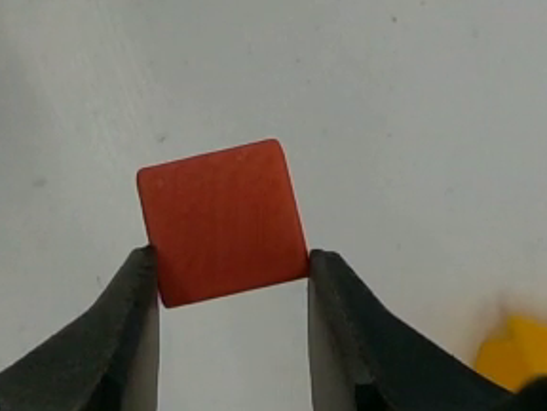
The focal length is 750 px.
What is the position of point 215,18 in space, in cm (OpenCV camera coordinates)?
(-2.9, -9.4, 37.1)

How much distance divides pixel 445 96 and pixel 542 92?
2.72 inches

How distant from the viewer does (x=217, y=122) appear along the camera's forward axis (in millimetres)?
385

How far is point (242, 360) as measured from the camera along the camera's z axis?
42.5 centimetres

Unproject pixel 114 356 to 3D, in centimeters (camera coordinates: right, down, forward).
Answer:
(-1.9, 1.8, 9.1)

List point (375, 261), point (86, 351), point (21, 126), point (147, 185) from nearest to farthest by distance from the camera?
point (86, 351) → point (147, 185) → point (21, 126) → point (375, 261)

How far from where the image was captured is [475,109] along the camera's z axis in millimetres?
441

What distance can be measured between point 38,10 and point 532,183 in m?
0.310

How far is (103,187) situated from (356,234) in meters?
0.147

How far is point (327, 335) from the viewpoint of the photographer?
0.322ft

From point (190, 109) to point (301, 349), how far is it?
6.09 inches

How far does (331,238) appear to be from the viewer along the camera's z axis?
427mm

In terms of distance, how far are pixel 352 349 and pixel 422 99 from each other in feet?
1.148

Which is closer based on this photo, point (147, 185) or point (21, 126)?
point (147, 185)

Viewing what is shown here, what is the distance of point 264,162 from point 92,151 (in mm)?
241

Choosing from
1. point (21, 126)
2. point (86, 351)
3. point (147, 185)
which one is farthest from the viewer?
point (21, 126)

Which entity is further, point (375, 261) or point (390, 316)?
point (375, 261)

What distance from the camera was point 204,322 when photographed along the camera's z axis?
41.1cm

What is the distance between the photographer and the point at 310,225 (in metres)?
0.420

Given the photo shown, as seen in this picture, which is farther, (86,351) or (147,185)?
(147,185)

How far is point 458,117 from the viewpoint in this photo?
43.8cm

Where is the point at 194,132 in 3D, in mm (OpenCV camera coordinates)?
(-41, -38, 382)

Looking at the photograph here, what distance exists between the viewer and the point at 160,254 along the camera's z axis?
140 millimetres
